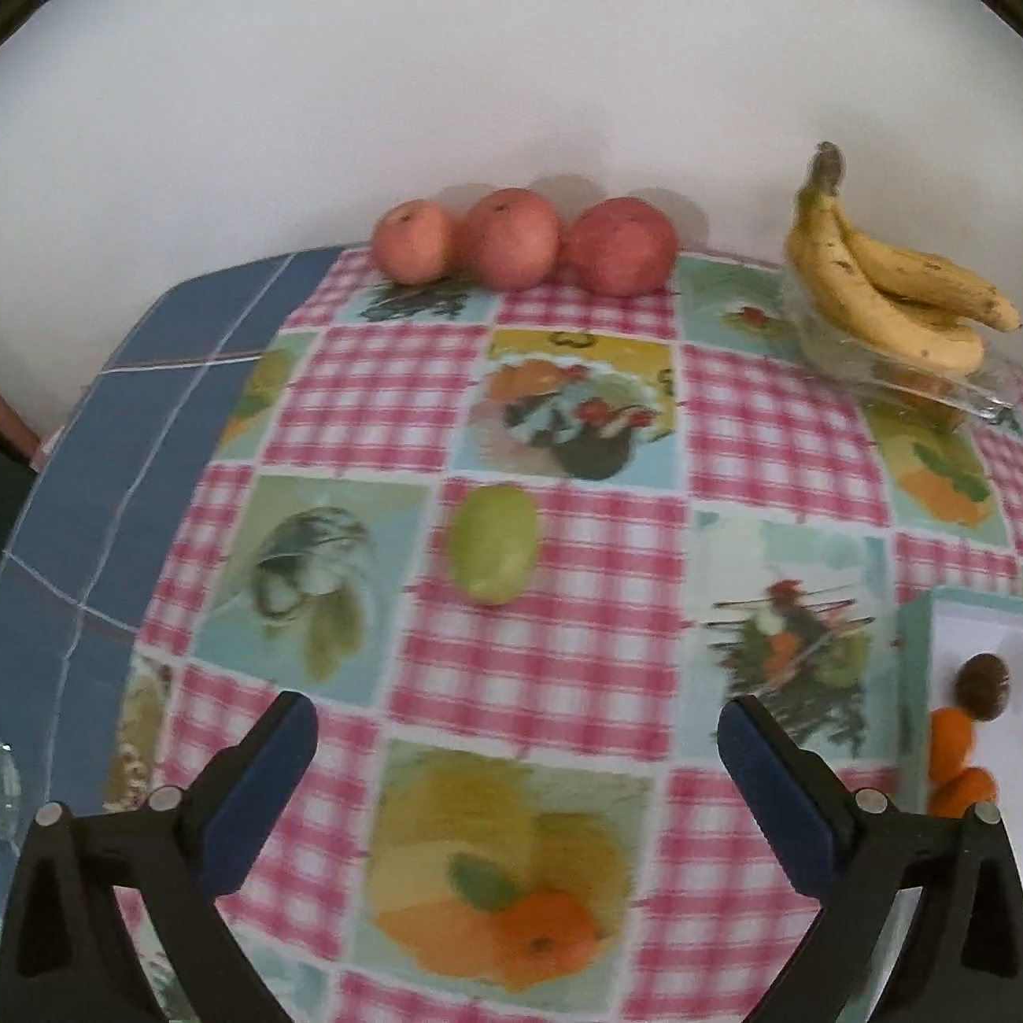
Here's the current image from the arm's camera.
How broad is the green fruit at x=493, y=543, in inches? 1.6 in.
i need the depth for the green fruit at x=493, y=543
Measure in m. 0.189 m.
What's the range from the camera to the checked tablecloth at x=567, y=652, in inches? 7.9 in.
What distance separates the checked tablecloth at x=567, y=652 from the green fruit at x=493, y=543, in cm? 5.7 cm.
